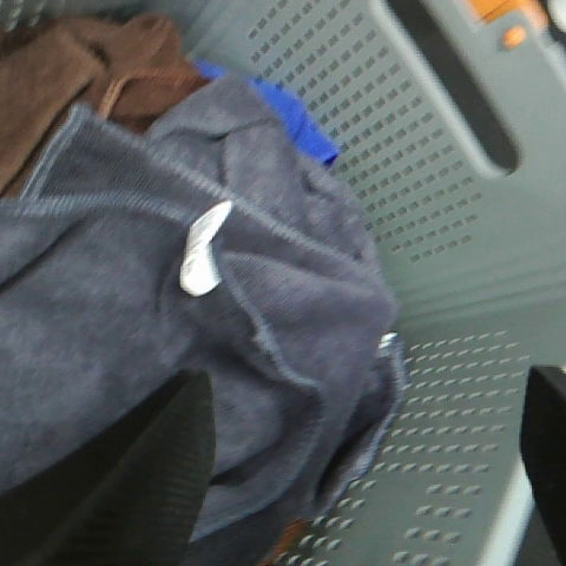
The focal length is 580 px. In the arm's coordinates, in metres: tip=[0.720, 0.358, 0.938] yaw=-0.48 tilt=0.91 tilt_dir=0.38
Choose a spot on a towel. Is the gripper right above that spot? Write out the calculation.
Towel: pixel (123, 354)
Spot straight below the gripper: (125, 415)
Offset right in the picture: about -0.003 m
Offset up in the picture: about 0.022 m
Picture right, in the arm's axes = (cos(yaw), sin(yaw)) = (cos(-0.48), sin(-0.48)) = (0.887, -0.462)
Picture up, in the arm's axes = (-sin(yaw), cos(yaw)) = (0.462, 0.887)
Move = offset right * picture right + offset up * picture up = -0.003 * (0.887, -0.462) + 0.022 * (0.462, 0.887) = (0.008, 0.021) m
Goal = tip + move = (0.720, 0.358) + (0.008, 0.021) = (0.728, 0.379) m
Length of the move = sqrt(0.008^2 + 0.021^2) = 0.022 m
Lined up (within 0.02 m)? 0.022 >= 0.02, so no
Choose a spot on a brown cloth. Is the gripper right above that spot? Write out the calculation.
Brown cloth: pixel (73, 77)
Spot straight below the gripper: (125, 415)
Offset right in the picture: about -0.035 m
Offset up in the picture: about 0.130 m
Picture right, in the arm's axes = (cos(yaw), sin(yaw)) = (cos(-0.48), sin(-0.48)) = (0.887, -0.462)
Picture up, in the arm's axes = (-sin(yaw), cos(yaw)) = (0.462, 0.887)
Move = offset right * picture right + offset up * picture up = -0.035 * (0.887, -0.462) + 0.130 * (0.462, 0.887) = (0.029, 0.131) m
Goal = tip + move = (0.720, 0.358) + (0.029, 0.131) = (0.749, 0.489) m
Length of the move = sqrt(0.029^2 + 0.131^2) = 0.134 m
Lined up (within 0.02 m)? 0.134 >= 0.02, so no
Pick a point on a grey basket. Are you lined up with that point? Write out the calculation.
Grey basket: pixel (487, 236)
Spot straight below the gripper: (125, 415)
Offset right in the picture: about 0.177 m
Offset up in the picture: about 0.100 m
Picture right, in the arm's axes = (cos(yaw), sin(yaw)) = (cos(-0.48), sin(-0.48)) = (0.887, -0.462)
Picture up, in the arm's axes = (-sin(yaw), cos(yaw)) = (0.462, 0.887)
Move = offset right * picture right + offset up * picture up = 0.177 * (0.887, -0.462) + 0.100 * (0.462, 0.887) = (0.203, 0.007) m
Goal = tip + move = (0.720, 0.358) + (0.203, 0.007) = (0.923, 0.365) m
Length of the move = sqrt(0.203^2 + 0.007^2) = 0.203 m
Lined up (within 0.02 m)? 0.203 >= 0.02, so no
